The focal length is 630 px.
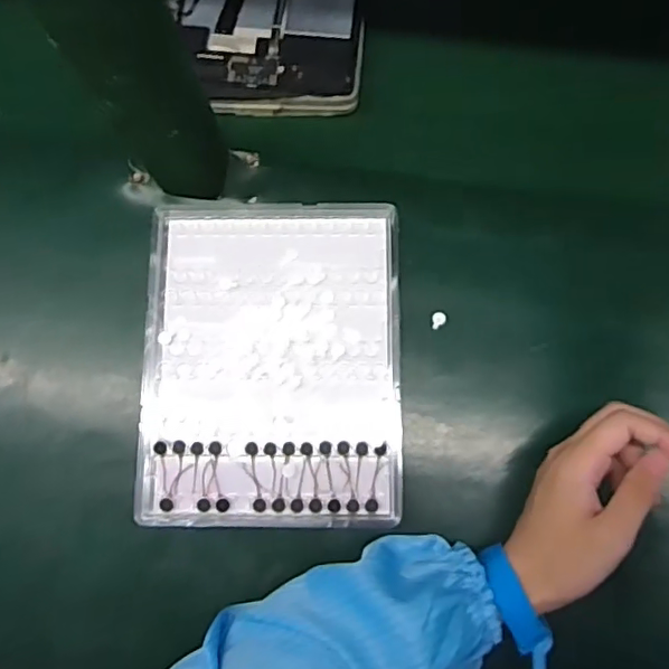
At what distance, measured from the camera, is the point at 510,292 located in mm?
454

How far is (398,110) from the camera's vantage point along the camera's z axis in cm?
51.1

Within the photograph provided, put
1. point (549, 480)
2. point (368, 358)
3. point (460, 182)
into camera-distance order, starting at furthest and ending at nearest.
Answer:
1. point (460, 182)
2. point (368, 358)
3. point (549, 480)

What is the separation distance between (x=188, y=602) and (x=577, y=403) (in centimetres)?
29.8

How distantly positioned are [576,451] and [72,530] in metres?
0.34

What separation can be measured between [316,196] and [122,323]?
17.2 centimetres

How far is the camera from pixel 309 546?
1.379 ft

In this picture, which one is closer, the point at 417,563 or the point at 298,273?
the point at 417,563

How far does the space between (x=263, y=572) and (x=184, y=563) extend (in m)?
0.05

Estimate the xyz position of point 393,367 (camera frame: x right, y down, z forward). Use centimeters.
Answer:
(3.9, 2.2, 41.5)

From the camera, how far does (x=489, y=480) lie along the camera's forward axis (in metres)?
0.43

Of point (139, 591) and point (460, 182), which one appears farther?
point (460, 182)

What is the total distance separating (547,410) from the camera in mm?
442

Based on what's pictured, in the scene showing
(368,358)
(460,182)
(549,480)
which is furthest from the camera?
(460,182)

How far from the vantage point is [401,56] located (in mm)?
530

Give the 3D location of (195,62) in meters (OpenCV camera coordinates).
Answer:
(-0.106, -0.207, 0.475)

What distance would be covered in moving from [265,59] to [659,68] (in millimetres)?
328

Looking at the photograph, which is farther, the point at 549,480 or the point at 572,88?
the point at 572,88

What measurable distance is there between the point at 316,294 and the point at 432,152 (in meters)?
0.17

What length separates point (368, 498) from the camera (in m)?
0.40

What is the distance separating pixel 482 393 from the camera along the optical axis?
44.5 cm

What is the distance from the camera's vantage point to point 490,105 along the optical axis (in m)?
0.53

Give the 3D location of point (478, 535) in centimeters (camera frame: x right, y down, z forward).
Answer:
(9.7, 13.6, 42.3)
